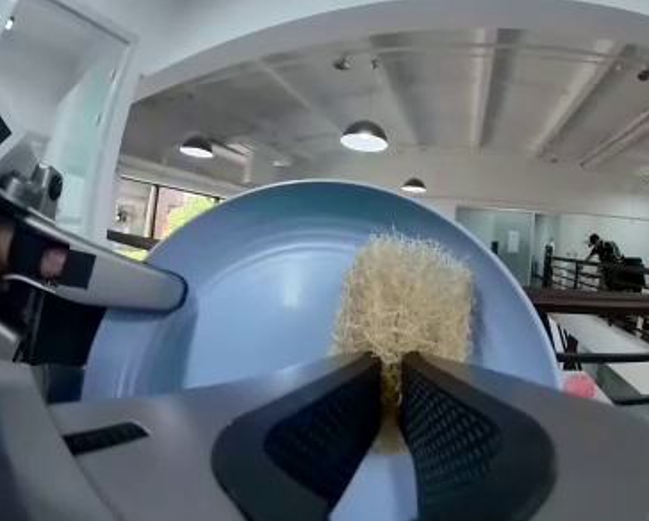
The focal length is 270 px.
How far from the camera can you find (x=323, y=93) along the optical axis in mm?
4093

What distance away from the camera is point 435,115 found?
4319mm

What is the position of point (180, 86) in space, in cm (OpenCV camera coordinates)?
(-253.0, -272.1, 387.7)

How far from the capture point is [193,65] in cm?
155.6

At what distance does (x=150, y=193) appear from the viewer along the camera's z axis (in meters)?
5.362

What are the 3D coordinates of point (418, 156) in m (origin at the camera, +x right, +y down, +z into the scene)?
(2.229, -2.567, 5.993)

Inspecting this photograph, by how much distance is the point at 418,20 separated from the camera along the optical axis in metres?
0.900

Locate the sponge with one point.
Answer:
(402, 297)

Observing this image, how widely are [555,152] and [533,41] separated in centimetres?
351.8

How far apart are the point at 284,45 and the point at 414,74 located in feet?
9.717

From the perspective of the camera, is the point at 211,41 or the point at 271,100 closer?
the point at 211,41

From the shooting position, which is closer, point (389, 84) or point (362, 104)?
point (389, 84)

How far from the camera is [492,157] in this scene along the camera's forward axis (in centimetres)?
522.2

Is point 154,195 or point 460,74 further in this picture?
point 154,195

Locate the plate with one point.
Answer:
(255,286)

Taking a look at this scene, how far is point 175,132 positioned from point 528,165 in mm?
7621

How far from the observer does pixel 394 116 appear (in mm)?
4498

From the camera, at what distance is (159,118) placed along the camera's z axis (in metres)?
4.384

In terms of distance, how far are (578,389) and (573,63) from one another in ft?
13.633
